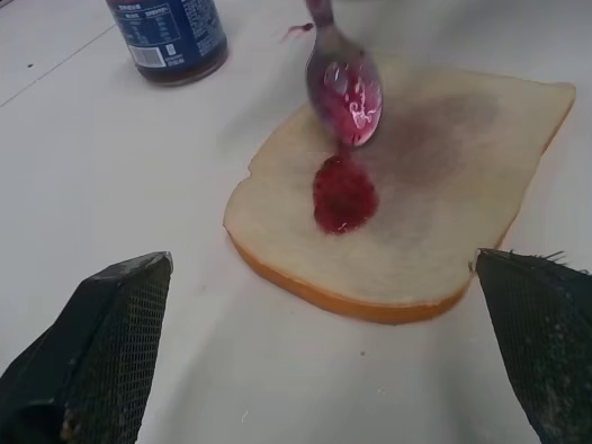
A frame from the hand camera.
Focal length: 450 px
Distance (pixel 253,132, pixel 23,104) (centimetres):
17.4
the red jam located at 346,194 depth estimate (centimetres):
17.3
pixel 487,121 camera range (centimetres):
18.9
pixel 253,132 range from camera (centimetres):
23.0
